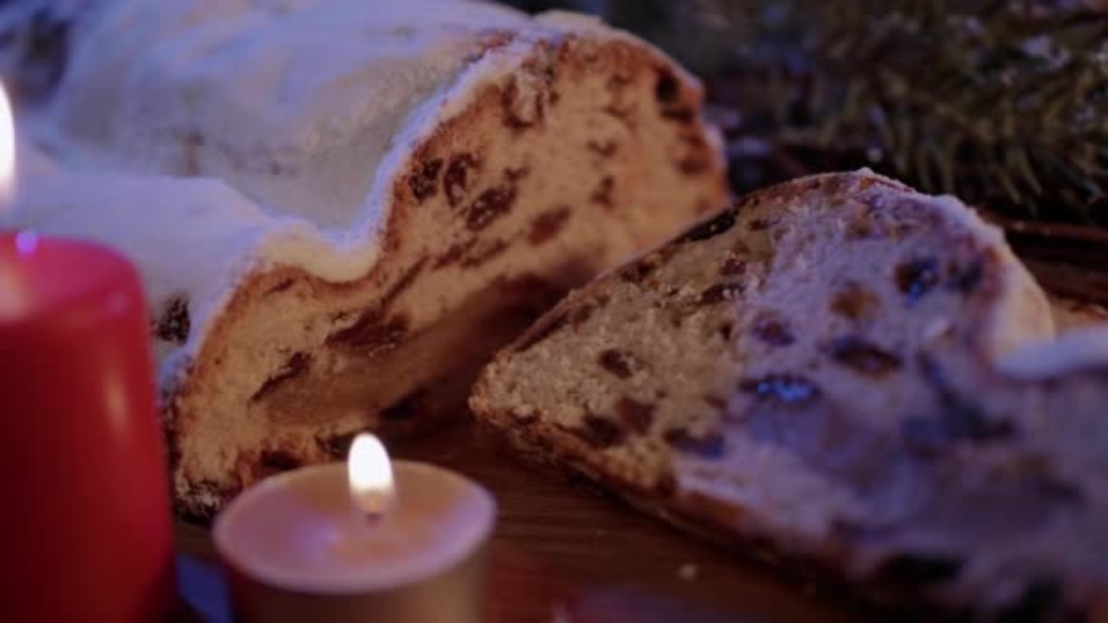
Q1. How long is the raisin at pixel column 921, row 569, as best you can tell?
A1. I make the raisin at pixel column 921, row 569 about 1.2 centimeters.

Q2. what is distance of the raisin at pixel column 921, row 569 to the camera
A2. Maybe 27.1 centimeters.

